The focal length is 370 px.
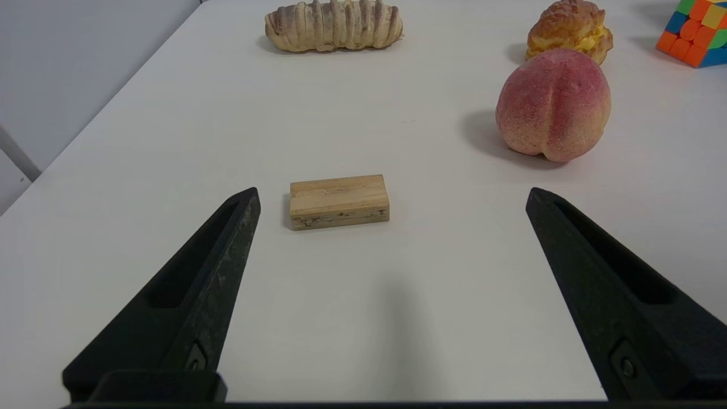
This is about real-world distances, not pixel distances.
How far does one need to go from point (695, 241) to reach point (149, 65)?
0.505 metres

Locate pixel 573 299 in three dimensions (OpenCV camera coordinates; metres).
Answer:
(0.056, 0.026, 0.095)

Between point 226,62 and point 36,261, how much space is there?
10.63 inches

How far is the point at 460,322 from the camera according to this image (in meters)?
0.188

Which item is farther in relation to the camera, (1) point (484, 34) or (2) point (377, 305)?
(1) point (484, 34)

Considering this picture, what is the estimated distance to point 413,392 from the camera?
0.544 ft

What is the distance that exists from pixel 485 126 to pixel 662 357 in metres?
0.259

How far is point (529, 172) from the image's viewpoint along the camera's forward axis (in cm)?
26.4

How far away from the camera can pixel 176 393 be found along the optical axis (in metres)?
0.056

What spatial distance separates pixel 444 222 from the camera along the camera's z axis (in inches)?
9.19

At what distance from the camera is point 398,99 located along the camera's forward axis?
338 millimetres

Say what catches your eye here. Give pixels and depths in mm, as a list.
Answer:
- long ridged bread roll [333, 25]: 393 mm
- crusty cream puff [569, 29]: 339 mm
- small flat wooden block [338, 201]: 226 mm

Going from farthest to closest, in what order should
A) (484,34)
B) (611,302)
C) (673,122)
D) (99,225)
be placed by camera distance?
(484,34), (673,122), (99,225), (611,302)

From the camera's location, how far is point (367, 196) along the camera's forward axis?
22.8cm

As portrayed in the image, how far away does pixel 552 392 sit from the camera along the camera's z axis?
164 millimetres

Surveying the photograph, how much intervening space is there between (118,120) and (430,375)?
33.4 centimetres

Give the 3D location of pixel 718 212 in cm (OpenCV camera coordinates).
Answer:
(23.0, 0.7, 23.3)

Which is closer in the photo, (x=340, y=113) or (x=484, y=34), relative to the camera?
(x=340, y=113)
